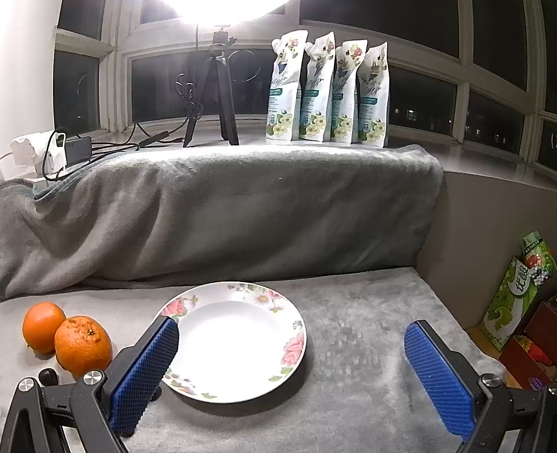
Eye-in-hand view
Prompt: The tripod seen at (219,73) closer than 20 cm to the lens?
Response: No.

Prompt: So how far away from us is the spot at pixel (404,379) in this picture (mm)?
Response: The depth is 240 mm.

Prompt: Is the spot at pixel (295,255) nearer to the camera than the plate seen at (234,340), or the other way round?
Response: The plate seen at (234,340) is in front.

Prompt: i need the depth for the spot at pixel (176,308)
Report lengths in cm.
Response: It's 31.6 cm away.

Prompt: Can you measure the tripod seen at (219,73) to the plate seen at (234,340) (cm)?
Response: approx 39.3 cm

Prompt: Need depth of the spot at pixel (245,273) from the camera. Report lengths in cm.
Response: Close to 41.2 cm.

